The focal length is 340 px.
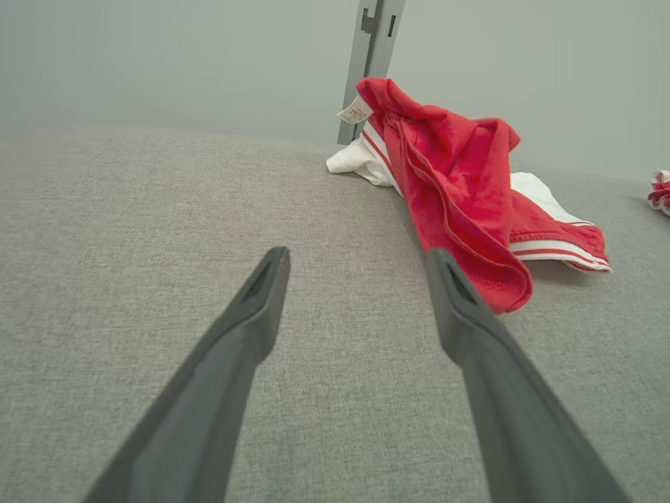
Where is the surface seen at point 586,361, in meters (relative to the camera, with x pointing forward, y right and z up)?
(0.213, 0.164, -0.072)

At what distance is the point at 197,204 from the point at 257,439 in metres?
0.182

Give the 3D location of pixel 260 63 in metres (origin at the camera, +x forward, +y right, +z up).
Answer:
(0.607, -0.134, 0.342)

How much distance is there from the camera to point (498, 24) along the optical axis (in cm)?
62.1

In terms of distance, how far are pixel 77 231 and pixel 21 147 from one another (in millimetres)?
166

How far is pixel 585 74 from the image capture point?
707 mm

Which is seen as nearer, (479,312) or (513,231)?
(479,312)

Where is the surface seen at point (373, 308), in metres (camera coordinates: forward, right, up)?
(0.217, 0.025, -0.036)

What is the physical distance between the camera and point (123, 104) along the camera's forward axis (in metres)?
0.617

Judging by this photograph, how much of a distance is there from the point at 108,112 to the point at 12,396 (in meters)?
0.631

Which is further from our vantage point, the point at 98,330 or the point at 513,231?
the point at 513,231

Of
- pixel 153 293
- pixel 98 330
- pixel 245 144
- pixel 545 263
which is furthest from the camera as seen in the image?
pixel 245 144

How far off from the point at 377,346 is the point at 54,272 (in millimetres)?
196

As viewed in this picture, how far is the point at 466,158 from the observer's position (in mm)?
276

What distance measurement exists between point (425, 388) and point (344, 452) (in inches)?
2.16

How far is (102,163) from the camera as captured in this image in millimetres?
301

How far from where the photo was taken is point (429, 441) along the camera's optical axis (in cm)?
16.6

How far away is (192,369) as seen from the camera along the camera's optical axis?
0.225 feet

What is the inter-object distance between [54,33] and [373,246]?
25.95 inches

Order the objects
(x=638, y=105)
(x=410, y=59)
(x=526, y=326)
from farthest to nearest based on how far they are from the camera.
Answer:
(x=638, y=105) > (x=410, y=59) > (x=526, y=326)

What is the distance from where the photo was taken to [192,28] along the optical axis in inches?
21.97

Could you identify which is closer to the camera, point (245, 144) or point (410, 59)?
point (245, 144)

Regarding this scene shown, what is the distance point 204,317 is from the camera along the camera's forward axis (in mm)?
195
